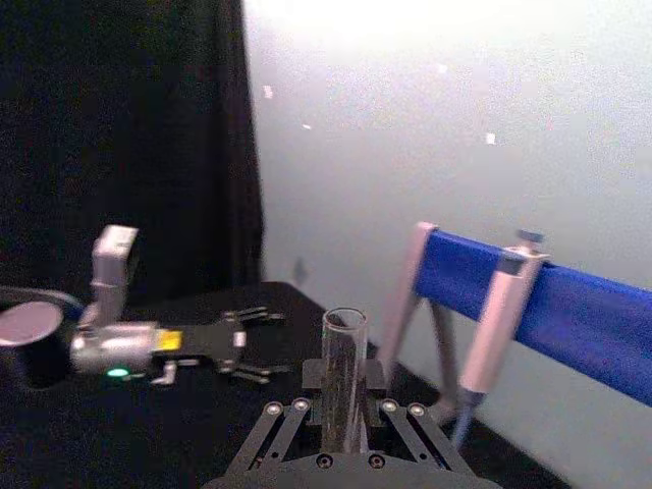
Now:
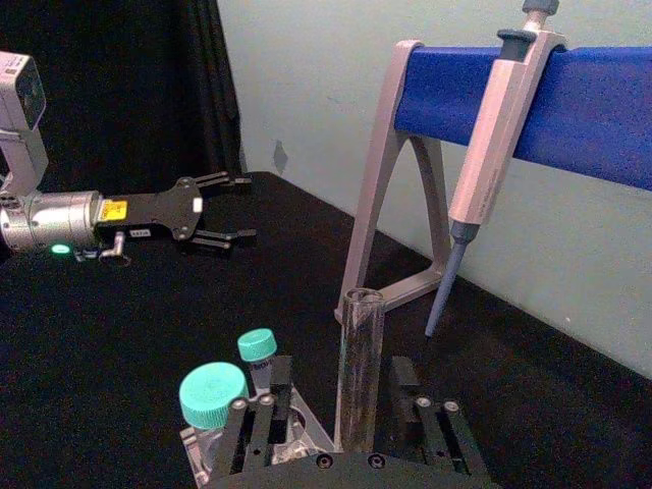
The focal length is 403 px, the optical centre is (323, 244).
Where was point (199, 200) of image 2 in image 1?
[241, 334]
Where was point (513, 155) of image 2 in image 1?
[514, 339]
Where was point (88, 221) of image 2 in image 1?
[148, 350]
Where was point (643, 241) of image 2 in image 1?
[629, 408]
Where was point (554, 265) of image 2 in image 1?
[553, 416]
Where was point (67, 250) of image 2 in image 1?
[124, 373]
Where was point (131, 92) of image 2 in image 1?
[173, 208]
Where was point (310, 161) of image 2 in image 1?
[328, 284]
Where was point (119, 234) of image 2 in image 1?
[171, 363]
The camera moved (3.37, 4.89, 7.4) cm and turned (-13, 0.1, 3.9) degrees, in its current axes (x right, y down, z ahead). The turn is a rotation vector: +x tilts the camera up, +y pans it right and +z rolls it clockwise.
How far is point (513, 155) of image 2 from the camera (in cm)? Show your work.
Same point in image 1: (514, 339)
Lens distortion: small
With the camera's turn undone = (514, 339) rotated by (13, -0.1, -3.9) degrees = (512, 233)
Disparity in y = 233 − 155 = 78 px
Pixels from centre = 233 − 244 = -11 px
Depth = (focal length × move down − pixels from centre × move ahead) ÷ disparity = (403 × 4.89 − (-11) × 7.4) ÷ 78 = (1970.67 − (-81.4)) ÷ 78 = 2052.07 ÷ 78 = 26.3 cm
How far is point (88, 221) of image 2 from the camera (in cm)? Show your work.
Same point in image 1: (148, 350)
Lens distortion: small
With the camera's turn undone = (148, 350) rotated by (13, -0.1, -3.9) degrees = (158, 267)
Disparity in x = 158 − 88 = 70 px
Pixels from centre = 158 − 323 = -165 px
Depth = (focal length × move right − pixels from centre × move ahead) ÷ disparity = (403 × 3.37 − (-165) × 7.4) ÷ 70 = (1358.11 − (-1221)) ÷ 70 = 2579.11 ÷ 70 = 36.8 cm
